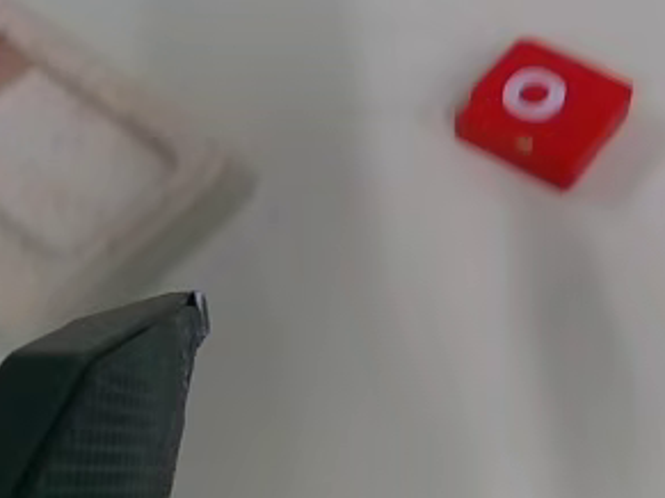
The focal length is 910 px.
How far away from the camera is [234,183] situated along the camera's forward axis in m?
0.215

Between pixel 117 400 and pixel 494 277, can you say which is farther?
pixel 494 277

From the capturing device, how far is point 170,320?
3.81 inches

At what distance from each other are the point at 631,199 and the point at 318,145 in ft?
0.245

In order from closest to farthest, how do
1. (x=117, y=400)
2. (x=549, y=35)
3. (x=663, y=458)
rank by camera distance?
(x=117, y=400) → (x=663, y=458) → (x=549, y=35)

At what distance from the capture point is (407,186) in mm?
208

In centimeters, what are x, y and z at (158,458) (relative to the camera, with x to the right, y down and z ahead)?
(-1.6, 2.0, 9.1)

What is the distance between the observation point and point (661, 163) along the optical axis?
0.201 meters

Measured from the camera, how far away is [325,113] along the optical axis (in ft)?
0.734

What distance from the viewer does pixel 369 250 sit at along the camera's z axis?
0.199 metres

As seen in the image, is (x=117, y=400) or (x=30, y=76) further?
(x=30, y=76)

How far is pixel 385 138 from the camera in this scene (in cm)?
21.7

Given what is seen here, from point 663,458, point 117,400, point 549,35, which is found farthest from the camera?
point 549,35

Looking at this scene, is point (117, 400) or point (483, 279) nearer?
point (117, 400)

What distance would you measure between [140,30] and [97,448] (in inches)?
7.51

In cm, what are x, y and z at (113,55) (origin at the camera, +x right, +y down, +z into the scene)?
(-5.6, -5.0, 24.5)

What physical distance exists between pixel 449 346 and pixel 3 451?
0.123 meters

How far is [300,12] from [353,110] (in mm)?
40

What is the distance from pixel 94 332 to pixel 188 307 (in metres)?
0.019

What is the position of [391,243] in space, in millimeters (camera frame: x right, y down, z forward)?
(13, -1, 200)

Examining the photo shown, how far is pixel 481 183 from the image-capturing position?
206 millimetres

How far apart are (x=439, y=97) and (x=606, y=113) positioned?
0.140ft

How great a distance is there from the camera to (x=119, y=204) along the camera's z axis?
0.701 feet
